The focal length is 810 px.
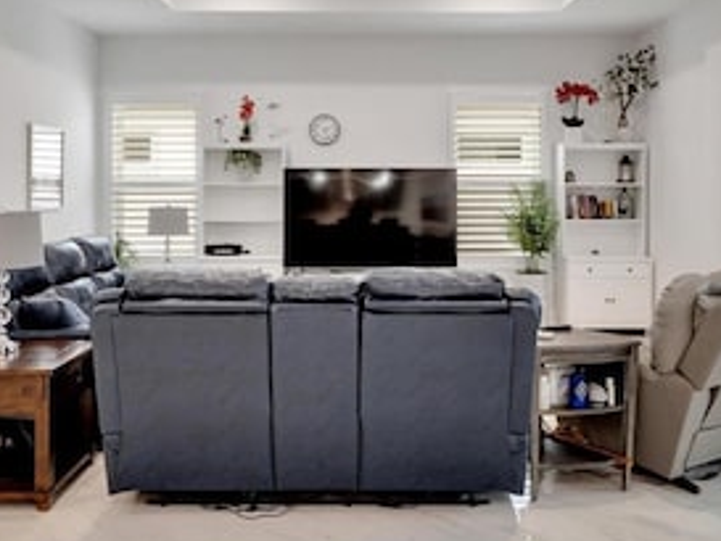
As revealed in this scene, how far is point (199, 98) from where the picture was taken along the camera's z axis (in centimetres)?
751

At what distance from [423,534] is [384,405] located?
49cm

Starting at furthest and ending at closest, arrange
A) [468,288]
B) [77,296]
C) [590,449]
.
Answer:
1. [77,296]
2. [590,449]
3. [468,288]

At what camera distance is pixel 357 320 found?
3.24m

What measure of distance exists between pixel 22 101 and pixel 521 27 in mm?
4210

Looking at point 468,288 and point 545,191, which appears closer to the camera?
point 468,288

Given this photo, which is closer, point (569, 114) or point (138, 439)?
point (138, 439)

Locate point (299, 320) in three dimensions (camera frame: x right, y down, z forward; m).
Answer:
(-0.24, 0.19, 3.23)

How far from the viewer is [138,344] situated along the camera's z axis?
128 inches

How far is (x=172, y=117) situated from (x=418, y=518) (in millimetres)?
5324

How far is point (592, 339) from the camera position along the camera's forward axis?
370 cm

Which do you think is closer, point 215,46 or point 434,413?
point 434,413

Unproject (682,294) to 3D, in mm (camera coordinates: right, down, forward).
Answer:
(1389, 92, 3502)

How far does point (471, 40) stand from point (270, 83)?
1945 millimetres

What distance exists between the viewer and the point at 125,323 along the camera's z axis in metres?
3.22

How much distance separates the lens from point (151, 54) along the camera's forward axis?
296 inches

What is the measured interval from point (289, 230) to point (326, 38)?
185 centimetres

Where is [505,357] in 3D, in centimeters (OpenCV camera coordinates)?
(58, 33, 328)

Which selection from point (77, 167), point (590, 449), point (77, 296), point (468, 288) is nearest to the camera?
point (468, 288)

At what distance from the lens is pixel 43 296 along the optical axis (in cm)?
457

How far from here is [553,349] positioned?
3541 millimetres

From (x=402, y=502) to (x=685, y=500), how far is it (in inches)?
46.6

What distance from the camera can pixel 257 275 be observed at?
3238 mm
